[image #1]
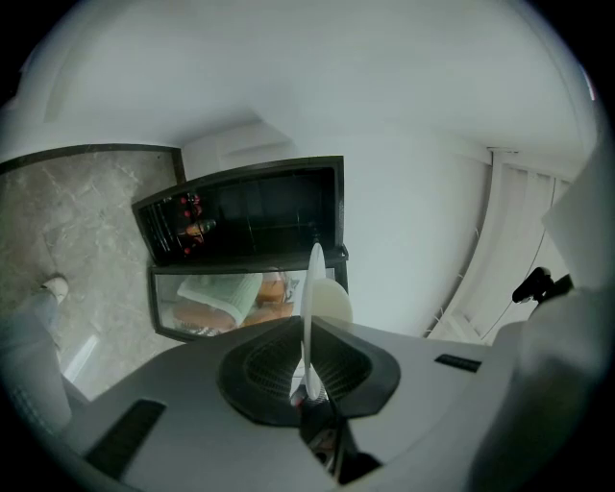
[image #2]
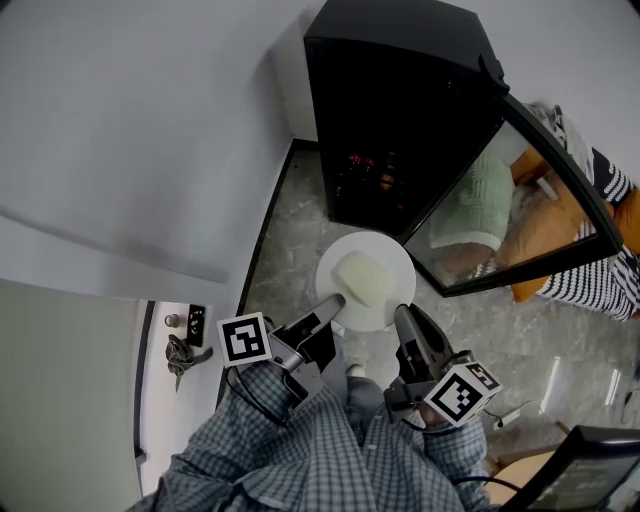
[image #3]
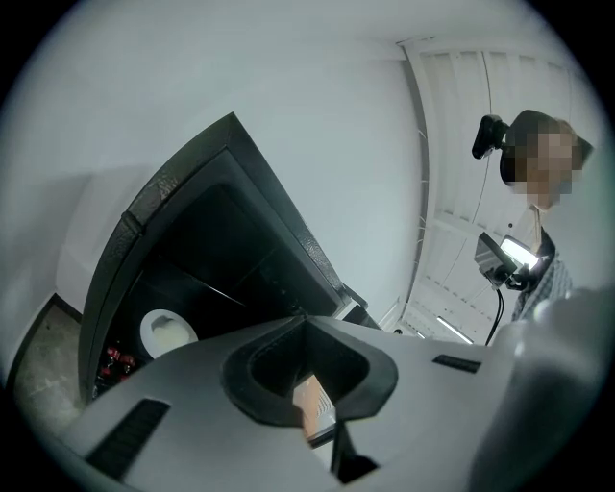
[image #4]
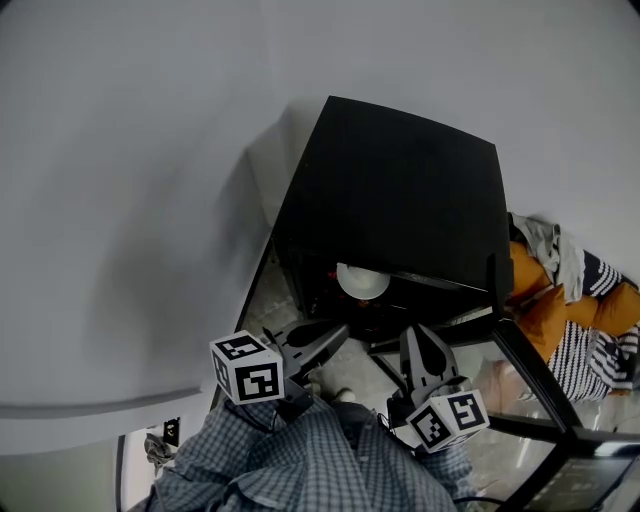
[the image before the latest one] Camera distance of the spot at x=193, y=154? 7.1 centimetres
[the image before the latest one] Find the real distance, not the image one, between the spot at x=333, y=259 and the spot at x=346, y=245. 12.8 centimetres
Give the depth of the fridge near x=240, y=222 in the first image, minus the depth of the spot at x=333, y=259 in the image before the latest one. -13.0 centimetres
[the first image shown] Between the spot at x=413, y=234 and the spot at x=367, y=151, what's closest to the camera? the spot at x=367, y=151
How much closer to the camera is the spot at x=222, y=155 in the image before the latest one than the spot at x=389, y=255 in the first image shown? 99.7 centimetres
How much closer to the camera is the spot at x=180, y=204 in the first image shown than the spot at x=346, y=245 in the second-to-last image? 36.5 centimetres
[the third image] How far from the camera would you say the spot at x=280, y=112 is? 42.3 centimetres
